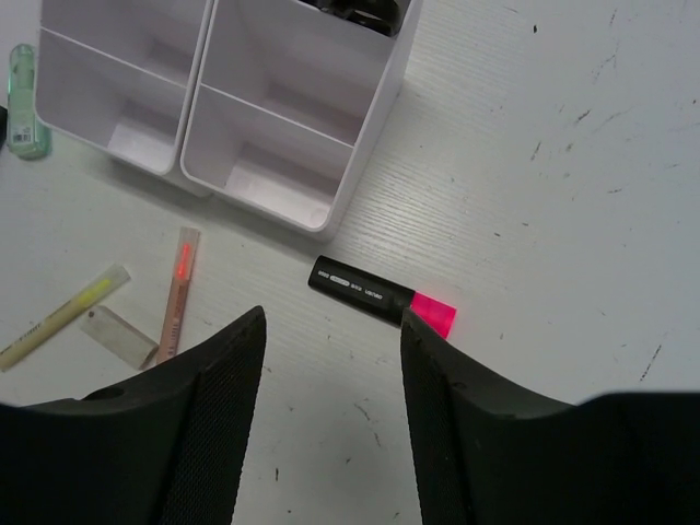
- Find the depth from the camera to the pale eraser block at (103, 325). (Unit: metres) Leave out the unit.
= 0.307
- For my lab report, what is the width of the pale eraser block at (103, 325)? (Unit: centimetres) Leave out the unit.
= 2.2
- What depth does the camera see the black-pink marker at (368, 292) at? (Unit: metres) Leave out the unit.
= 0.301
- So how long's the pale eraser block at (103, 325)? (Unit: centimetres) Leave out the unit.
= 5.6
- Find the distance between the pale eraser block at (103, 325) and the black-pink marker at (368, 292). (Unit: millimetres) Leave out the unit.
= 193
